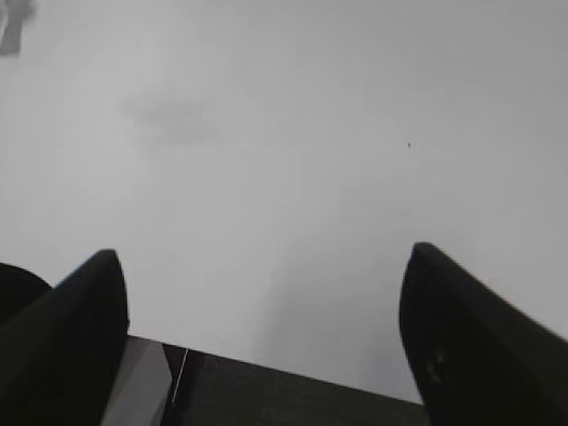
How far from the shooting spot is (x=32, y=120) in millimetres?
318

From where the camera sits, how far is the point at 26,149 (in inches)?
12.51

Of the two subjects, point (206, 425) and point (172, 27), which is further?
point (206, 425)

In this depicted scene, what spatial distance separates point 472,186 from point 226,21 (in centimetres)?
18.8

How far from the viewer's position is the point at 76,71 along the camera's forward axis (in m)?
0.319

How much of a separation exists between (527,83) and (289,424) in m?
0.889

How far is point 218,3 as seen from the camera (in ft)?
1.065

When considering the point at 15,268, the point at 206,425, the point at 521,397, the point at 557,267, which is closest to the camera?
the point at 521,397

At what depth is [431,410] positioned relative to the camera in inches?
4.33

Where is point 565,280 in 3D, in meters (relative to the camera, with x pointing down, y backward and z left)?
(0.043, -0.348, -0.179)

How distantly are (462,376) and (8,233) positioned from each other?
298 millimetres

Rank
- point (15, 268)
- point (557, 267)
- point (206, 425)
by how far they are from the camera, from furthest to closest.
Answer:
point (206, 425) > point (557, 267) > point (15, 268)

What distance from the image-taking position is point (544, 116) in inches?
13.57

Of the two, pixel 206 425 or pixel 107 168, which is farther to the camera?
pixel 206 425

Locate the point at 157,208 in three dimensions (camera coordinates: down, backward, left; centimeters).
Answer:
(-0.3, -32.5, 7.8)

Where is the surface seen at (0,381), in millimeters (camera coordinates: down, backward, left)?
(23, -73, 38)

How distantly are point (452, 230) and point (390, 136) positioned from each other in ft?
0.235

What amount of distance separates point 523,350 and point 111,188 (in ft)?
0.927

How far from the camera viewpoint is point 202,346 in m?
0.329

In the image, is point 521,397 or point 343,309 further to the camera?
point 343,309

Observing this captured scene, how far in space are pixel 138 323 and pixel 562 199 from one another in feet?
0.913

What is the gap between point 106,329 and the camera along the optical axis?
0.107m

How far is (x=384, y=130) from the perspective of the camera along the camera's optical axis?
1.103 feet
